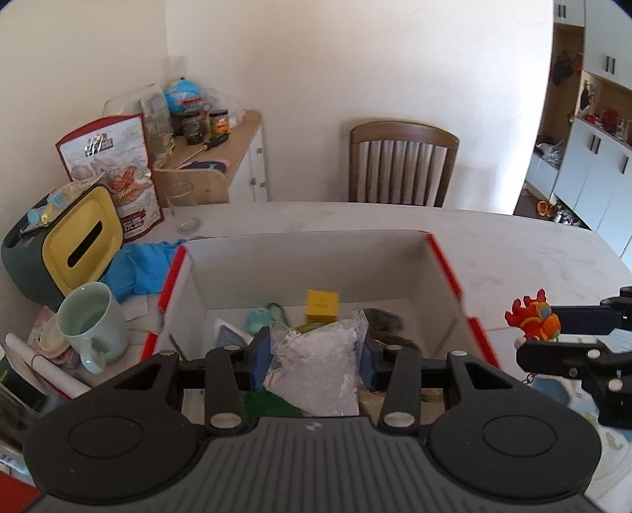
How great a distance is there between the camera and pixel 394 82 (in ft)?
3.082

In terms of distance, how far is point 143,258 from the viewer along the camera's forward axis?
1.211 ft

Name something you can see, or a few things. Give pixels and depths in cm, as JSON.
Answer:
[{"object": "wooden chair", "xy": [401, 164], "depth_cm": 111.0}, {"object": "red-edged cardboard box", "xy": [444, 268], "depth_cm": 27.6}, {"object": "blue cloth", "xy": [138, 268], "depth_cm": 37.2}, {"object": "yellow cube box", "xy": [322, 306], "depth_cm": 28.1}, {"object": "pale table", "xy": [514, 245], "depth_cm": 47.9}, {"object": "yellow-lidded tissue holder", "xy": [83, 241], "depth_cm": 33.8}]

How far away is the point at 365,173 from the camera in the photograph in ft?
3.655

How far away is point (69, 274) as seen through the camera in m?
0.309

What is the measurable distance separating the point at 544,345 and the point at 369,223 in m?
0.411

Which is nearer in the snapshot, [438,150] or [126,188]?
[126,188]

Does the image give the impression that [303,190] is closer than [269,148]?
No

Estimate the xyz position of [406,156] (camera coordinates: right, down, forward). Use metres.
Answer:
(0.373, -0.428, 1.092)

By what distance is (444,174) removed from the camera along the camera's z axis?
1088 mm

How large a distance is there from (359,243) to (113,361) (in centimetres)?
33.0

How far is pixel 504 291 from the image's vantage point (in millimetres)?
390

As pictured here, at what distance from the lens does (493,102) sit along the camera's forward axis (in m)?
0.958

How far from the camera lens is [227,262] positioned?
325 mm

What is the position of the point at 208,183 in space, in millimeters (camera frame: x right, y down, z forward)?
(-213, -162, 561)

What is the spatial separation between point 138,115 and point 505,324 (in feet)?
2.107

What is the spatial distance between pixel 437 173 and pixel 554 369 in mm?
1153

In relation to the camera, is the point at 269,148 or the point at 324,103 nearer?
the point at 324,103
